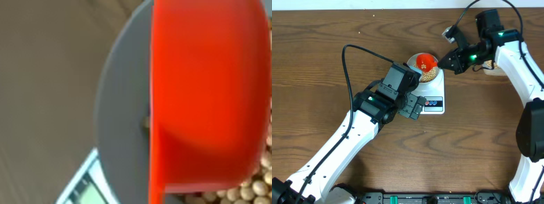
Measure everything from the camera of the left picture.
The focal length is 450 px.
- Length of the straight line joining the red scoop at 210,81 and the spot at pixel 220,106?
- 0.6 centimetres.
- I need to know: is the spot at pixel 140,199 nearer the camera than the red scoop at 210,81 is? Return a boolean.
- False
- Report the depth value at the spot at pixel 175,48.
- 10.5 centimetres.
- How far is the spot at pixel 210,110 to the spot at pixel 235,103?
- 0.6 centimetres.
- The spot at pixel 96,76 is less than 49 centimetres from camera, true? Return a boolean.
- True
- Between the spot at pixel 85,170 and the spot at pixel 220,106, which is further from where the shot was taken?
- The spot at pixel 85,170.
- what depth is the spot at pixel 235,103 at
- 10.3 centimetres.
